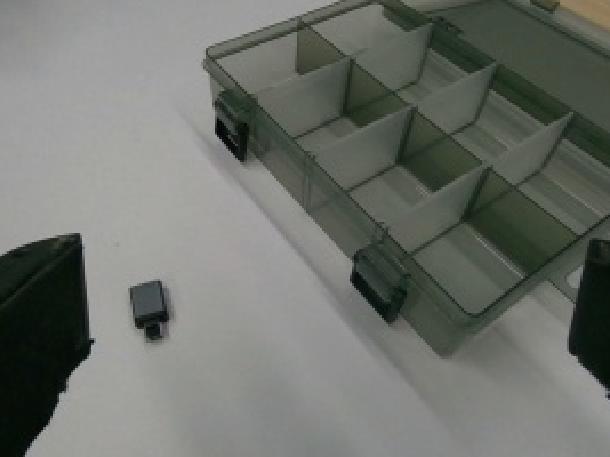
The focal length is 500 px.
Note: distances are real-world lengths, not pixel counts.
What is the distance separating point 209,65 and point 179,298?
0.127 metres

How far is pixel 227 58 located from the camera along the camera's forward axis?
0.273m

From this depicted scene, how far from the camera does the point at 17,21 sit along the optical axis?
355mm

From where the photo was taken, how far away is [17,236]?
0.240m

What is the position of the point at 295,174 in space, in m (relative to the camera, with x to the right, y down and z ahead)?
(-0.005, -0.026, 0.241)

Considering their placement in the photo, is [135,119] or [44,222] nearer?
[44,222]

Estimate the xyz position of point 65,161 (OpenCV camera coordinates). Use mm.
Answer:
(-136, -38, 272)

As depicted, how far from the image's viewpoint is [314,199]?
23.9cm

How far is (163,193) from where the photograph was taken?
10.23 inches

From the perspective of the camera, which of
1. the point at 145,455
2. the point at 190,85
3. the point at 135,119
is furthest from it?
the point at 190,85

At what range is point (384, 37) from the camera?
1.076 feet

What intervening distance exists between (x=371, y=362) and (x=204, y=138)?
0.518ft

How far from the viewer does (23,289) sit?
6.8 cm

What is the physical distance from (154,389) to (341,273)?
9.7 cm

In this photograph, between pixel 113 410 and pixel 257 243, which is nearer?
pixel 113 410

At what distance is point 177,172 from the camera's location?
26.9cm

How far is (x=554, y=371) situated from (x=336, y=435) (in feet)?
0.311

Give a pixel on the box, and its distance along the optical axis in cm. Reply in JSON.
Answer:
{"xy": [412, 154], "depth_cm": 26.3}
